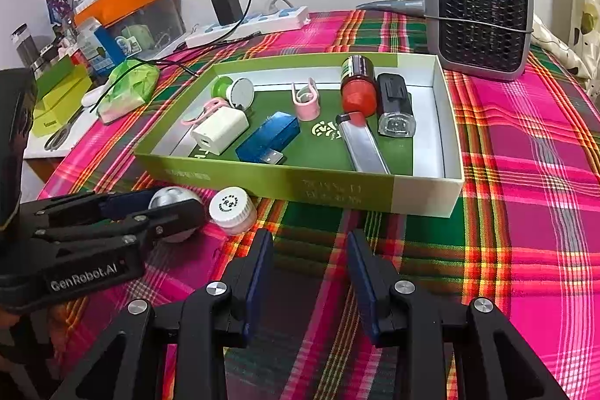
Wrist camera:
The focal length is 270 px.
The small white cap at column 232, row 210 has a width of 26 mm.
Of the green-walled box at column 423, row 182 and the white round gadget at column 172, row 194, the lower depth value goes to the green-walled box.
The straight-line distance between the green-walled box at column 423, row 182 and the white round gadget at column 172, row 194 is 158 mm.
